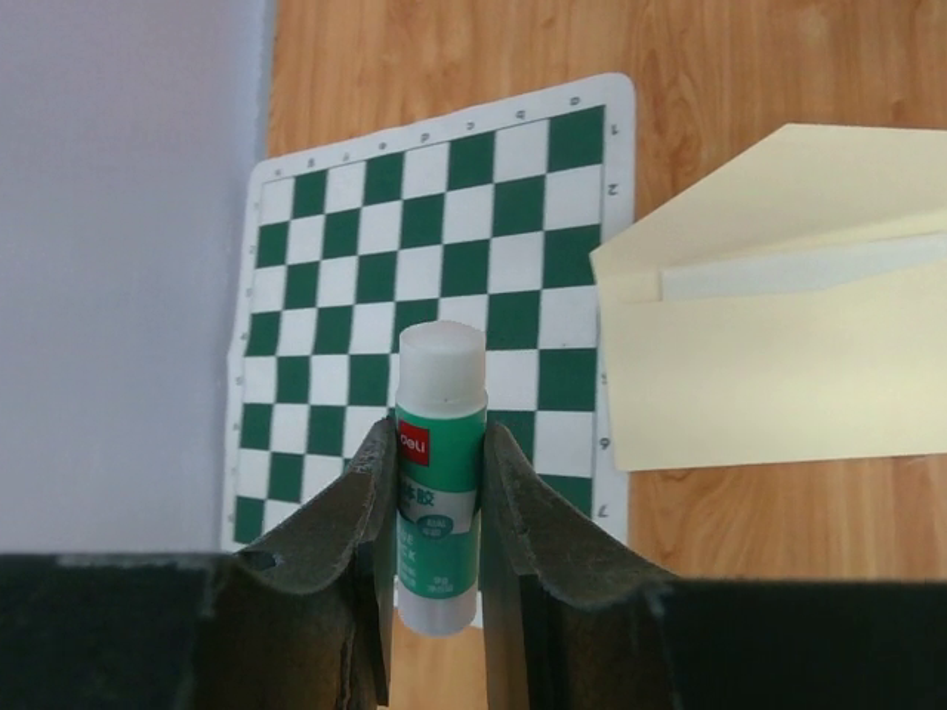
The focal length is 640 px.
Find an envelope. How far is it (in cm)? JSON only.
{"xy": [898, 361], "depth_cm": 29.2}
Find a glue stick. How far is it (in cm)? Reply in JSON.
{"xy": [441, 395], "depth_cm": 12.6}
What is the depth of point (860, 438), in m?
0.296
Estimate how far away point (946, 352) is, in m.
0.283
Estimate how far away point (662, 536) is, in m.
0.339
